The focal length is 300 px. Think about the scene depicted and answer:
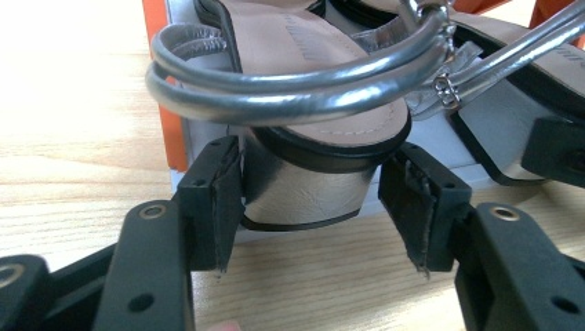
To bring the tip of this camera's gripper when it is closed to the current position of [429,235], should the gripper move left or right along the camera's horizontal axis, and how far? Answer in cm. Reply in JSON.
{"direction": "right", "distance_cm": 2.9}

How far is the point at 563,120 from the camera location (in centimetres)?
12.0

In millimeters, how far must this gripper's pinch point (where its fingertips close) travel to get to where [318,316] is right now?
61

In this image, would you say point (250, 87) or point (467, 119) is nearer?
point (250, 87)

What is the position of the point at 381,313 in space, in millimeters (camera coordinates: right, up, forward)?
(35, -58, 116)

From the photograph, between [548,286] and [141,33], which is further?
[141,33]

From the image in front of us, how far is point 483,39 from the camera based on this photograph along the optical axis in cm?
14.0

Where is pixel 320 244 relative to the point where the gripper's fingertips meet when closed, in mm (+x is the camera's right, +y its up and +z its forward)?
(7, -38, 18)

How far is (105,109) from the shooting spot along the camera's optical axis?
5.50 inches

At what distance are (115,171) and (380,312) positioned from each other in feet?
0.398

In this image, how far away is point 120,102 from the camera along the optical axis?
144mm

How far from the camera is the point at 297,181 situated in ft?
0.263

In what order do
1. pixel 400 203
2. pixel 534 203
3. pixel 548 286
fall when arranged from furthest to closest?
pixel 534 203
pixel 400 203
pixel 548 286

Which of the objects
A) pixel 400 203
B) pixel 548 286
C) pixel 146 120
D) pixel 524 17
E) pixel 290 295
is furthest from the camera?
pixel 524 17

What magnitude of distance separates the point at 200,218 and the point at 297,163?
2.7cm

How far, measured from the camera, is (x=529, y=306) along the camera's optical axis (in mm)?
46

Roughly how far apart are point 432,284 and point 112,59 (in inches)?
7.53

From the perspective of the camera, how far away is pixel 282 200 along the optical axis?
0.087 m

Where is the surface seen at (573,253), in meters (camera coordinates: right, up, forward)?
(0.145, -0.045, 0.153)

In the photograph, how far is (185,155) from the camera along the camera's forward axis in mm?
106

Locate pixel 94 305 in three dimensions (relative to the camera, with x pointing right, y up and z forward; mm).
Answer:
(-40, -29, 61)

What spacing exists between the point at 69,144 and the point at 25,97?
34 millimetres

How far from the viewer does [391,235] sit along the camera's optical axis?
136 mm

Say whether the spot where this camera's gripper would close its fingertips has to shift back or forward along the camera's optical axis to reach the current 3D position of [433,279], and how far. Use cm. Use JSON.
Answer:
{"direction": "forward", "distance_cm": 2.1}

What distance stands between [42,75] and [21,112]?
2.4cm

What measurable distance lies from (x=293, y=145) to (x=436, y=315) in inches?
3.95
